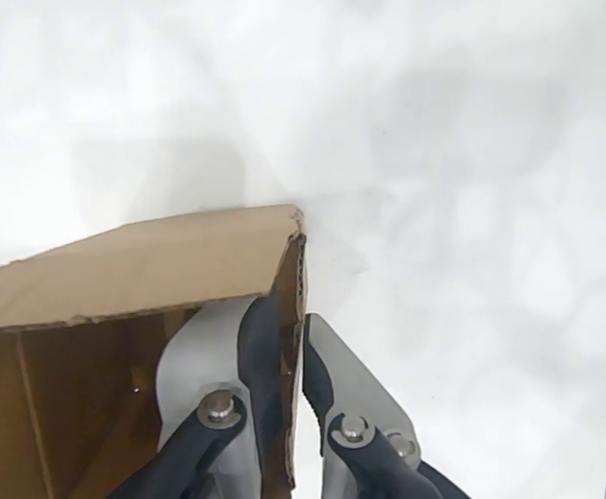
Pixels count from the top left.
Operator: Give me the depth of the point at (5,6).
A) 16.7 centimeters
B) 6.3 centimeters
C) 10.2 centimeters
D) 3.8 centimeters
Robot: A
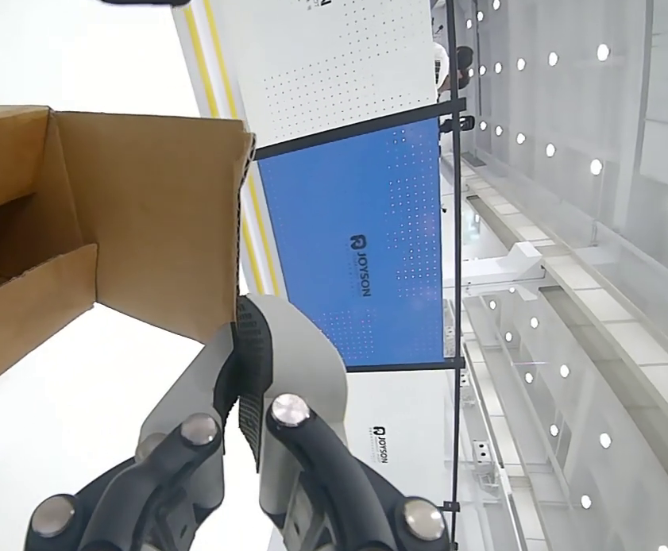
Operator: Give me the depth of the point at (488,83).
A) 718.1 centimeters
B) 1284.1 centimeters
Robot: A
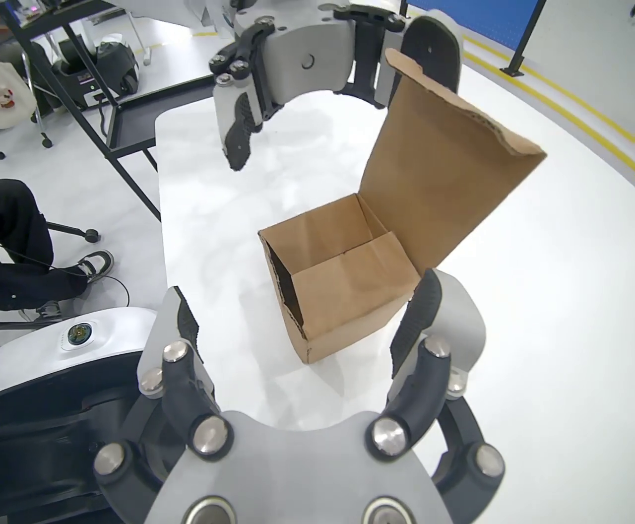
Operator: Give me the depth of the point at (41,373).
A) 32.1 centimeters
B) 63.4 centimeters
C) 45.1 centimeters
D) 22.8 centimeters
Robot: C
